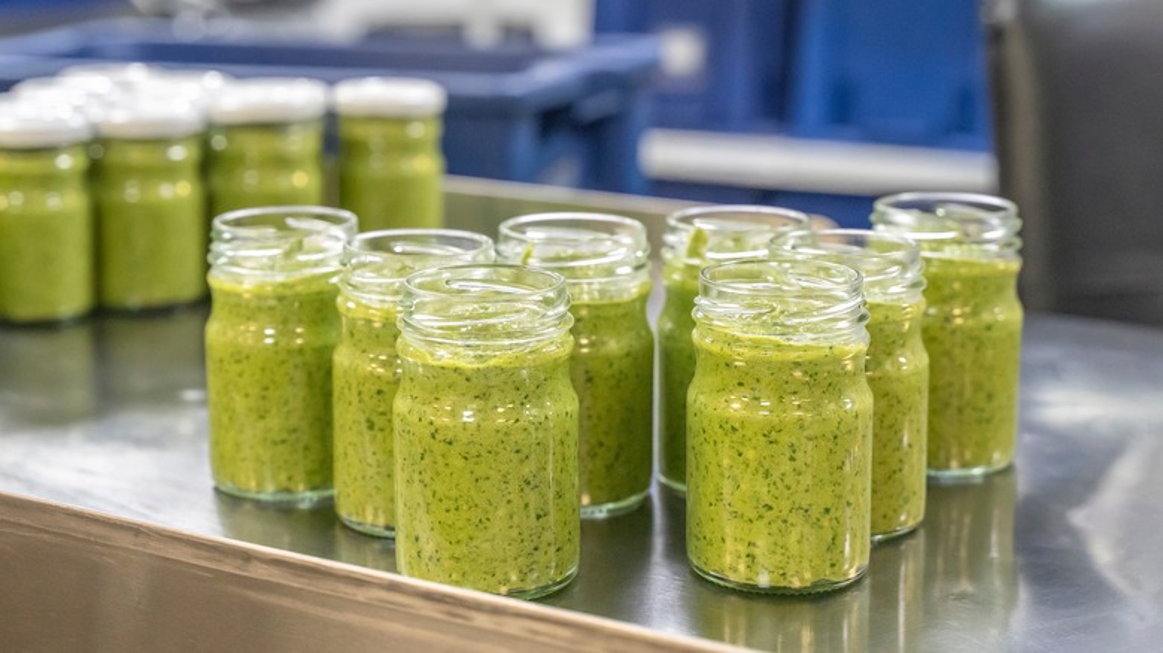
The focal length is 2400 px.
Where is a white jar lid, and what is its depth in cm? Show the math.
Pixel: (269, 100)
Endpoints: (210, 106), (325, 96)
Size in the image = sqrt((325 - 210)**2 + (106 - 96)**2) = 115 px
Real size ~ 5.9 cm
Depth = focal length * real size / size in the image = 2400 * 5.9 / 115 = 123.1 cm
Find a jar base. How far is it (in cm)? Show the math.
Pixel: (776, 589)
Endpoints: (691, 567), (862, 577)
Size in the image = sqrt((862 - 691)**2 + (577 - 567)**2) = 171 px
Real size ~ 5.8 cm
Depth = focal length * real size / size in the image = 2400 * 5.8 / 171 = 81.4 cm
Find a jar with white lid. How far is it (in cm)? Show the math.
Pixel: (149, 203)
Endpoints: (149, 97), (149, 307)
Size in the image = 307 - 97 = 210 px
Real size ~ 10.6 cm
Depth = focal length * real size / size in the image = 2400 * 10.6 / 210 = 121.1 cm
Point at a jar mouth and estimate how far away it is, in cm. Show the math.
Pixel: (485, 304)
Endpoints: (400, 306), (568, 304)
Size in the image = sqrt((568 - 400)**2 + (306 - 304)**2) = 168 px
Real size ~ 5.6 cm
Depth = focal length * real size / size in the image = 2400 * 5.6 / 168 = 80.0 cm
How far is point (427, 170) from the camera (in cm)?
125.7
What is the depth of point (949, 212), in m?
0.969
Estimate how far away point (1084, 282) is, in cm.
142.2
